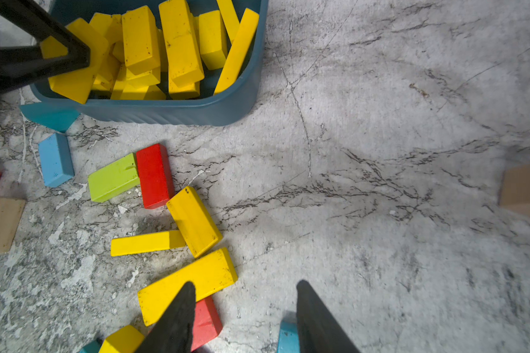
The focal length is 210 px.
Looking at the gripper camera image, is the lime-green block at (116, 178) narrower than 7 centimeters?
A: No B: Yes
B

quick one: in the image, would the red block at (156, 181) go down or up to get to the yellow bar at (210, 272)?
A: up B: down
B

Does the width of the red block at (156, 181) fall short of 2 centimeters?
A: Yes B: No
B

